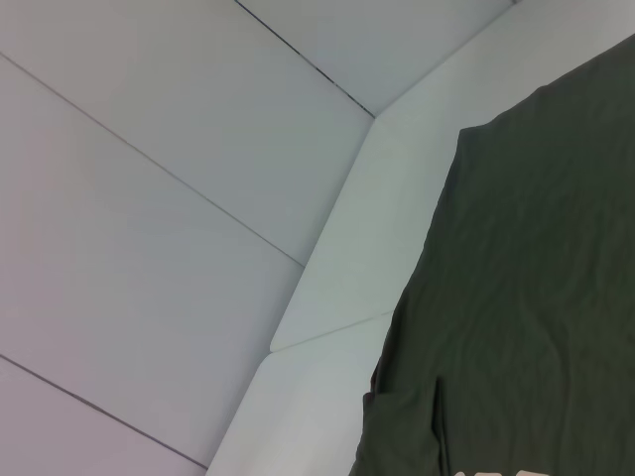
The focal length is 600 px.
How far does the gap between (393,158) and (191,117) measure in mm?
376

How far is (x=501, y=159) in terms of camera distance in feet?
2.317

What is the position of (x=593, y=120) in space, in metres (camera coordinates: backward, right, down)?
(-0.596, 0.265, -0.118)

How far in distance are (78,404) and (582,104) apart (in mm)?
785

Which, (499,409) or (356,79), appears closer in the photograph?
(499,409)

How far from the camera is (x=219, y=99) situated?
3.755 feet

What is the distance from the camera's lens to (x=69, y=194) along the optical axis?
96.8cm

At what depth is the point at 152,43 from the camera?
3.613ft

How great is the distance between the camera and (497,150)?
726 millimetres

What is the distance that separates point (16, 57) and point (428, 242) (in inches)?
28.77

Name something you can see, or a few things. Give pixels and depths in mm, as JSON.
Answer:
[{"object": "shirt", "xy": [526, 297], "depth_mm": 526}]

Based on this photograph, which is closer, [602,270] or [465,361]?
[602,270]

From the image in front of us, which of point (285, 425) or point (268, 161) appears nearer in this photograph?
point (285, 425)

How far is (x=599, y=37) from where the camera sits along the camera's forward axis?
694mm

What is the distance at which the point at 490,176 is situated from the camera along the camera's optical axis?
705 mm

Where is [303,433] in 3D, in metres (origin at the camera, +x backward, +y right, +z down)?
(-0.738, -0.025, 0.237)

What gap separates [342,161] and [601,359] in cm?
88.7

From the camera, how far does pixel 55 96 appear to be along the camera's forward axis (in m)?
0.995
